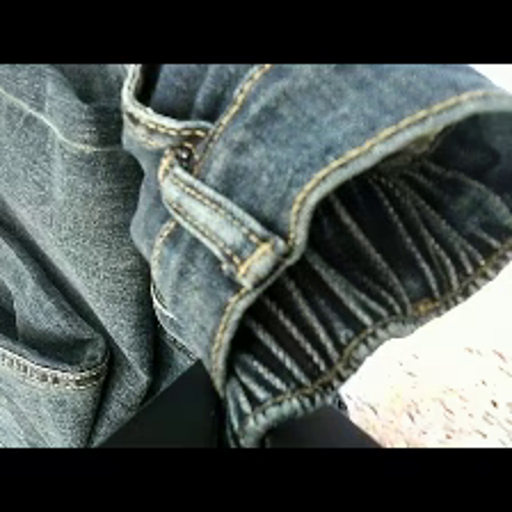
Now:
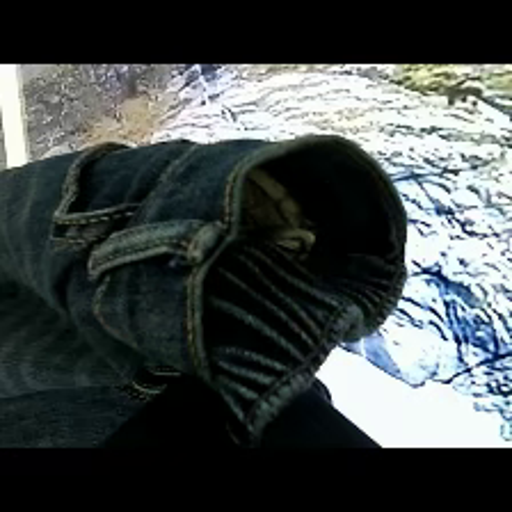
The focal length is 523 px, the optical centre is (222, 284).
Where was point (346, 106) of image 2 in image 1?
out of view
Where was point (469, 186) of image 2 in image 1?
out of view
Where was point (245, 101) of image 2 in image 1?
out of view
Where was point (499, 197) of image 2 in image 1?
out of view
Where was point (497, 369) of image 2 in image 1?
out of view
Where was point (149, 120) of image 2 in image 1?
out of view
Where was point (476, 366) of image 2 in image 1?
out of view
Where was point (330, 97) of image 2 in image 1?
out of view
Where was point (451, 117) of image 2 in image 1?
out of view
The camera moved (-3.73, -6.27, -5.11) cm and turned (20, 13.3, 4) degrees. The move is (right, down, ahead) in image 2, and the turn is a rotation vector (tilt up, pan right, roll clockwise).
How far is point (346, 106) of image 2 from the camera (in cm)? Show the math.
Same point in image 1: out of view, so can't triangulate
Depth ≈ 10.9 cm
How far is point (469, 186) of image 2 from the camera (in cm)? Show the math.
Same point in image 1: out of view, so can't triangulate
Depth ≈ 9.2 cm
